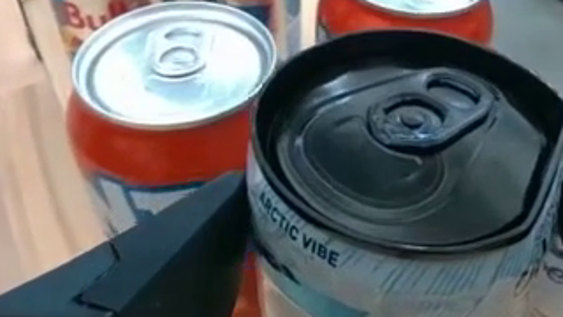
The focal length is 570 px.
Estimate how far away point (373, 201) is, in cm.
8.1
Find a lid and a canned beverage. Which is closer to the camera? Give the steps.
Lid: pixel (175, 64), depth ≈ 15.6 cm
Canned beverage: pixel (409, 127), depth ≈ 9.1 cm
Depths: 9.1 < 15.6
Answer: canned beverage
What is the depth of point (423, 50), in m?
0.104
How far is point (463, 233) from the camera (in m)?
0.078
